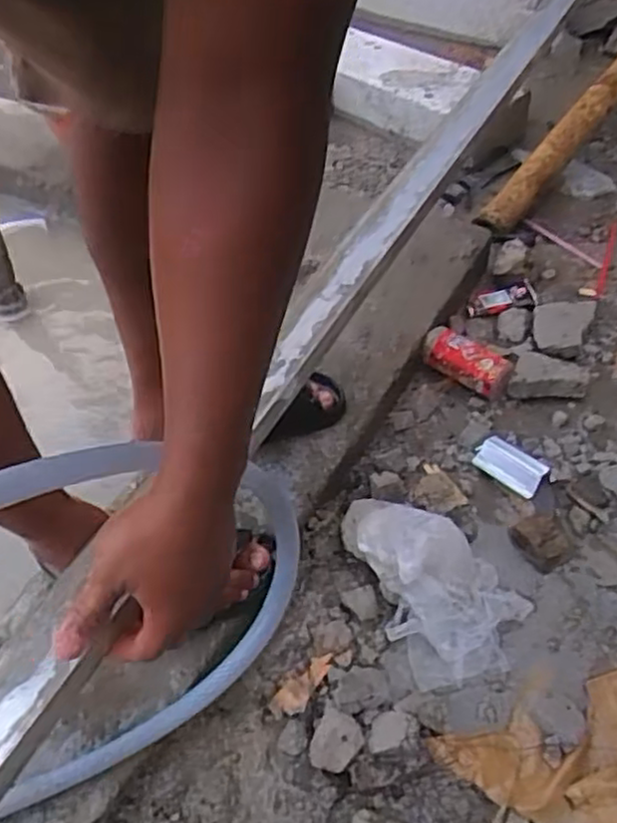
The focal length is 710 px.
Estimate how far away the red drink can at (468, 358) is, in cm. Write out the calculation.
Edge pixels: (426, 337), (507, 384)
Real size ≈ 12.8 cm
Apparent size = √((507 - 426)² + (384 - 337)²) = 94 px
Depth = focal length · real size / apparent size = 710 · 12.8 / 94 = 96.7 cm
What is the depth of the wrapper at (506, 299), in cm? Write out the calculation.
Edge pixels: (466, 308), (536, 293)
Real size ≈ 11.3 cm
Apparent size = √((536 - 466)² + (308 - 293)²) = 72 px
Depth = focal length · real size / apparent size = 710 · 11.3 / 72 = 111.4 cm
